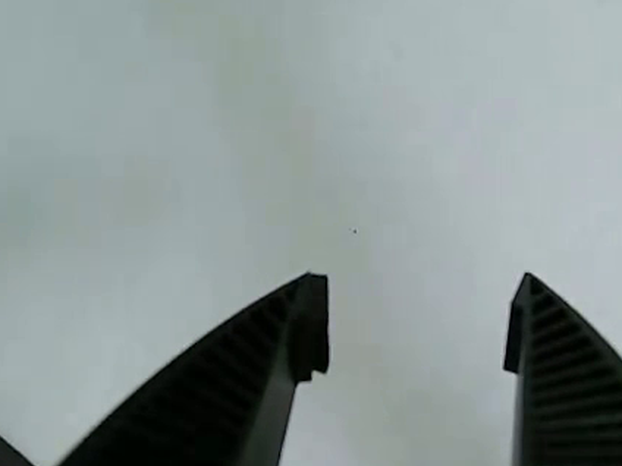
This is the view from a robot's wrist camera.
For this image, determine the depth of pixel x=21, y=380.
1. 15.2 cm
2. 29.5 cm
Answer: 2. 29.5 cm
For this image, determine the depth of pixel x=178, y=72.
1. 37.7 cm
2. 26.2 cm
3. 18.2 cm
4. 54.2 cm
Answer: 2. 26.2 cm
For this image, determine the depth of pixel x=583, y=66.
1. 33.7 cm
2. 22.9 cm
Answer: 2. 22.9 cm
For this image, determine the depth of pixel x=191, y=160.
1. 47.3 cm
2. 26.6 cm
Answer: 2. 26.6 cm
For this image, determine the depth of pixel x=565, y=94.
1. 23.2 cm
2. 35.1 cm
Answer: 1. 23.2 cm
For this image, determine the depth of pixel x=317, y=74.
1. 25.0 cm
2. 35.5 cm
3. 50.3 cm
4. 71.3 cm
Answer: 1. 25.0 cm
